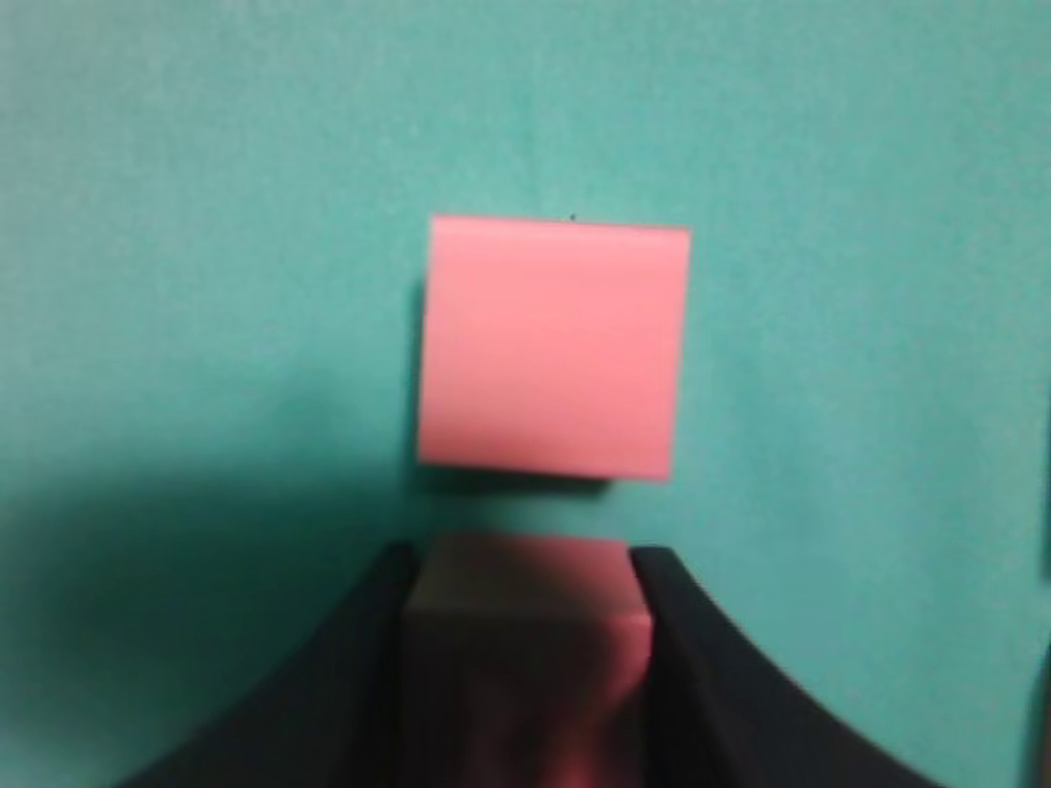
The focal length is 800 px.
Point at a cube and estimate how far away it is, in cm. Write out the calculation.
Location: (552, 319)
Opposite edges: (424, 338), (678, 356)
Span in pixels = sqrt((678 - 424)^2 + (356 - 338)^2) = 255 px
Actual span ≈ 3.0 cm
Depth = focal length * actual span / span in pixels = 800 * 3.0 / 255 = 9.4 cm
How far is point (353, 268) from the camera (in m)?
0.125
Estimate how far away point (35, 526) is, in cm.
13.0
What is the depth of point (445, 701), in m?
0.090
